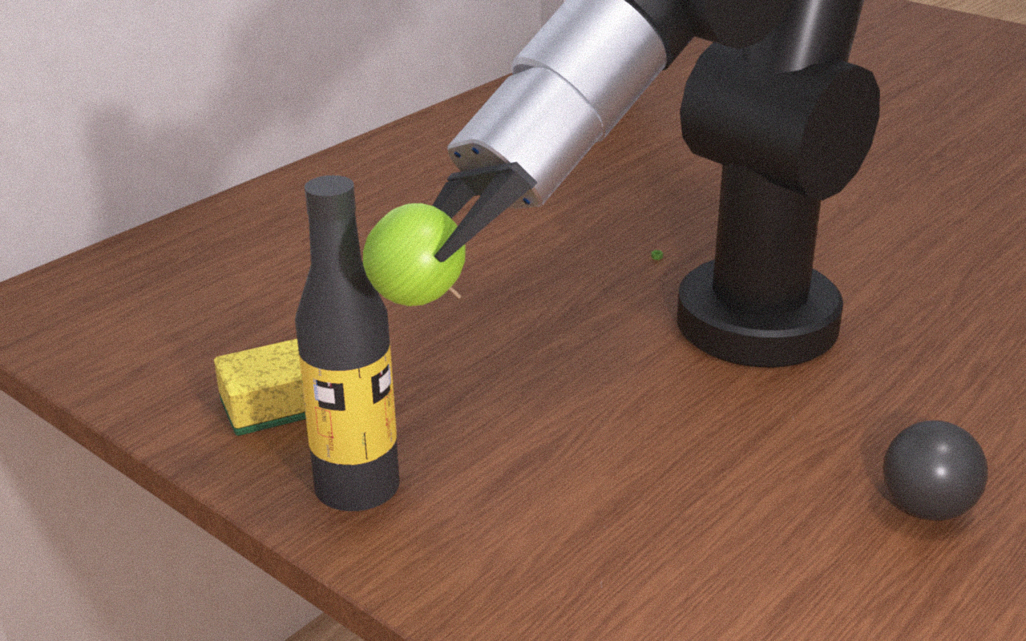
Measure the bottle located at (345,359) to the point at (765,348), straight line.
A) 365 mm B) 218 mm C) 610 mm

A

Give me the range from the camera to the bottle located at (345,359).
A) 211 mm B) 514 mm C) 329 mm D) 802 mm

D

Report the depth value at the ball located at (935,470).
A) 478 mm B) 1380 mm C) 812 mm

C

